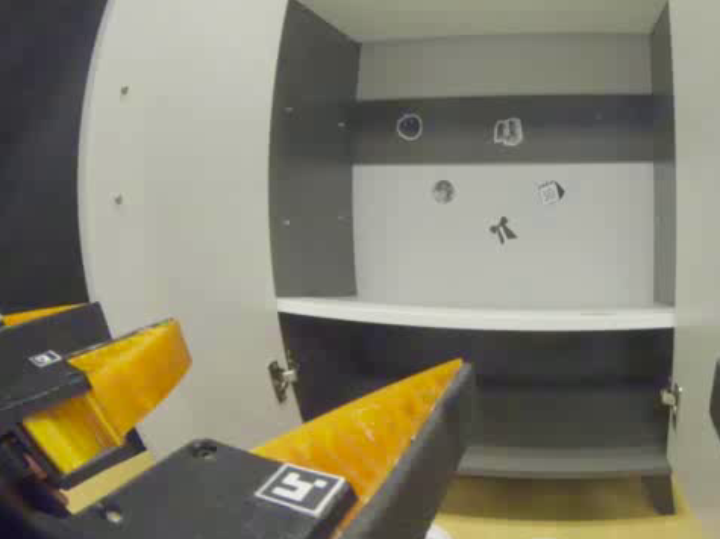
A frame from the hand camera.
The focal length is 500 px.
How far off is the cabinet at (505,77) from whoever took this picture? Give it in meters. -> Depth: 0.69 m.
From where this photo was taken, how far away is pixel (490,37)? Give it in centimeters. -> 70 cm from the camera.
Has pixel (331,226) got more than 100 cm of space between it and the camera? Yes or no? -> No.
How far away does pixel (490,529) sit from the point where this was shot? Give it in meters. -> 0.55 m or so.
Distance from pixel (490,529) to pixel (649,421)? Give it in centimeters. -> Best guess: 28 cm.
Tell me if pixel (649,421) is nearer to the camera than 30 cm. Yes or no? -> No.
